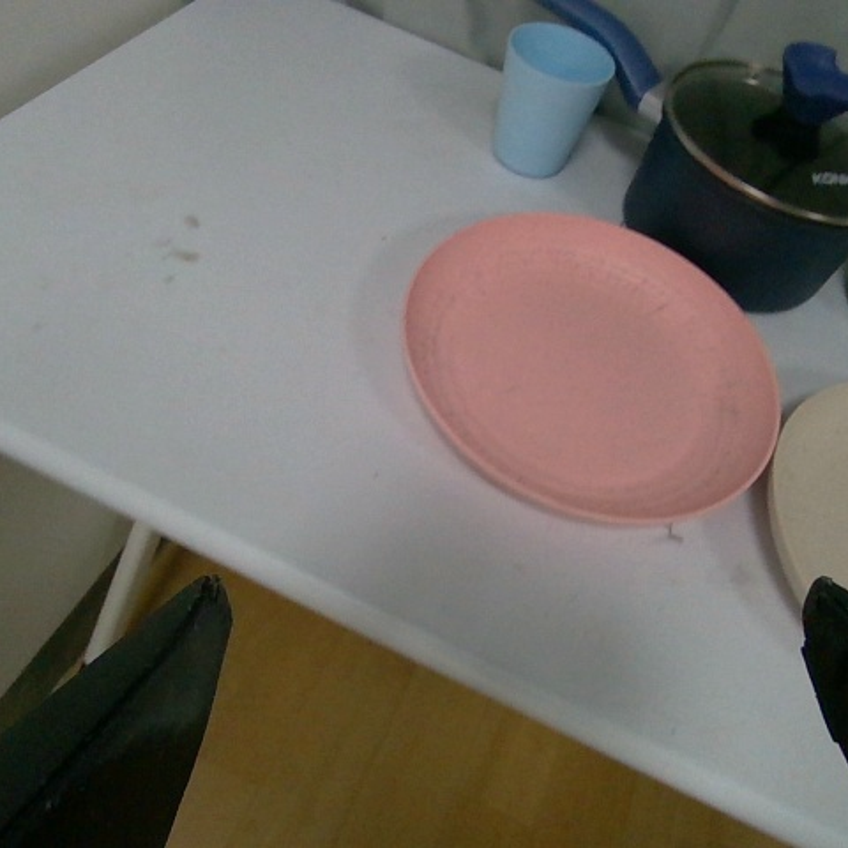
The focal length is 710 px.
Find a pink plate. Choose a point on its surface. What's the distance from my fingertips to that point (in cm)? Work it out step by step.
Where the fingertips would meet: at (500, 583), depth ≈ 10.2 cm
Pink plate: at (585, 366), depth ≈ 43.1 cm
Forward = object depth - fingertip depth = 43.1 - 10.2 = 32.9 cm
Right of the fingertips ≈ 8.1 cm
Down from the fingertips ≈ -6.3 cm
Total distance = sqrt(forward^2 + right^2 + down^2) = sqrt(32.9^2 + 8.1^2 + (-6.3)^2) = 34.5 cm
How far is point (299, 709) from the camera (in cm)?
101.1
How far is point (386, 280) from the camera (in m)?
0.447
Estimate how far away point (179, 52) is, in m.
0.542
